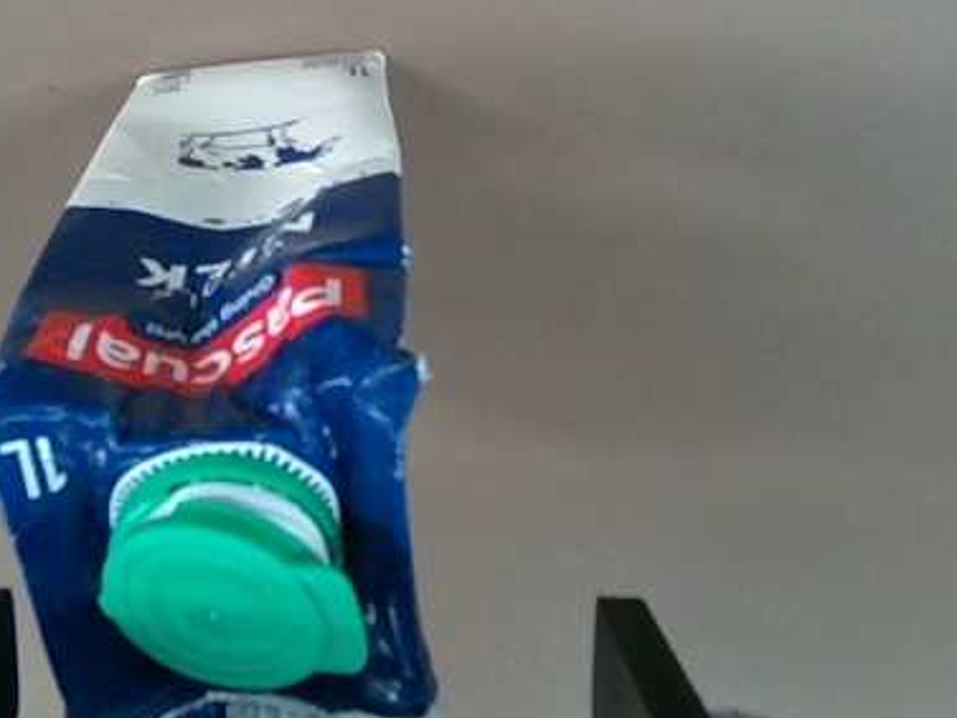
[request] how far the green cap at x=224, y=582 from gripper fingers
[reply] Looks like 4.9 centimetres.
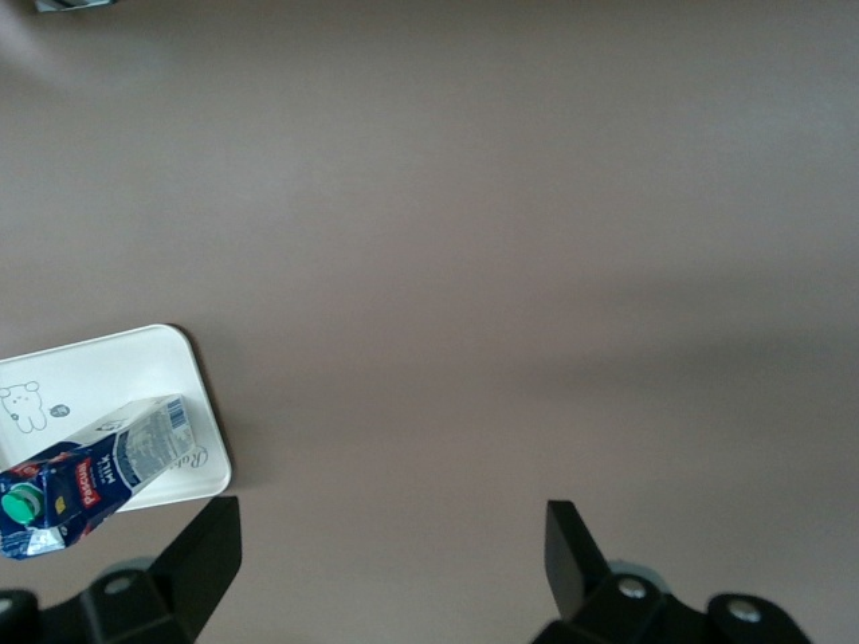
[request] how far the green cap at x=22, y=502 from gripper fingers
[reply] Looks like 44.2 centimetres.
